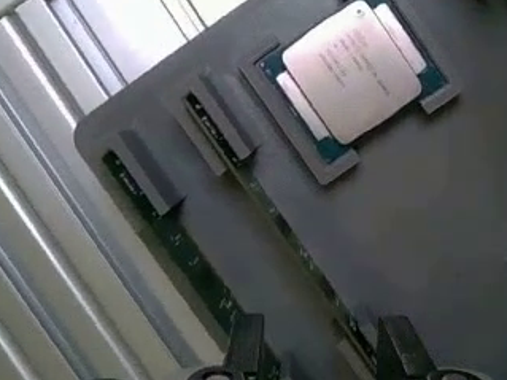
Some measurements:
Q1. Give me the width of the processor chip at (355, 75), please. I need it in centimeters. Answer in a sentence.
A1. I'd say 3.8 cm.

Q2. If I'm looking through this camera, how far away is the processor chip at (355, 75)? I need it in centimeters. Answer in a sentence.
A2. I'd say 22.8 cm.

